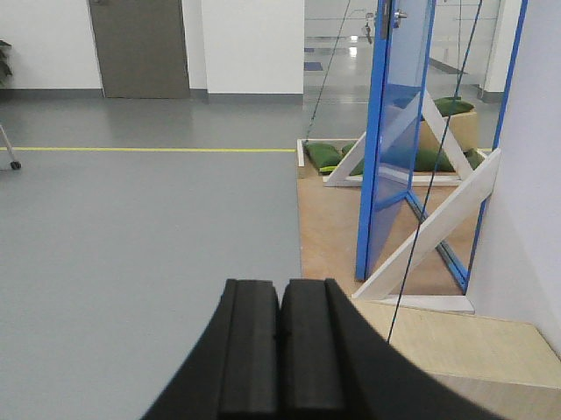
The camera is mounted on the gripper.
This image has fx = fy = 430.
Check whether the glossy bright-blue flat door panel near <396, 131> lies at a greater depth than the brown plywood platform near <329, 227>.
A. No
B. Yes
A
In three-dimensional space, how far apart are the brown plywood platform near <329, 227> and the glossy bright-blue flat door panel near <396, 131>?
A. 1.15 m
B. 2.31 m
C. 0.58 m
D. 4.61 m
C
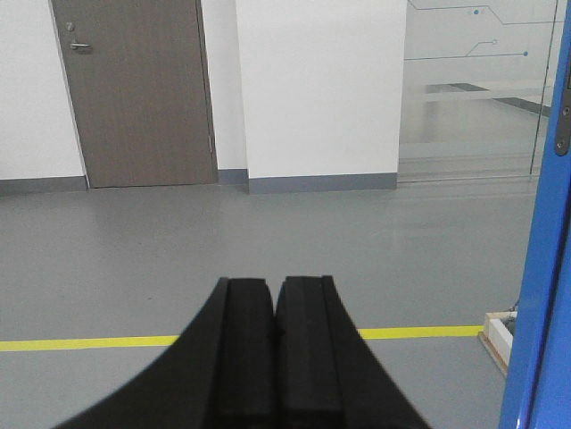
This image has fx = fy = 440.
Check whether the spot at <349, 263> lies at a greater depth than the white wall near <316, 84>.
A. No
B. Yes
A
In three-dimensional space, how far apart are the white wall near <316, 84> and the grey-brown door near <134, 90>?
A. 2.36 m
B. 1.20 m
B
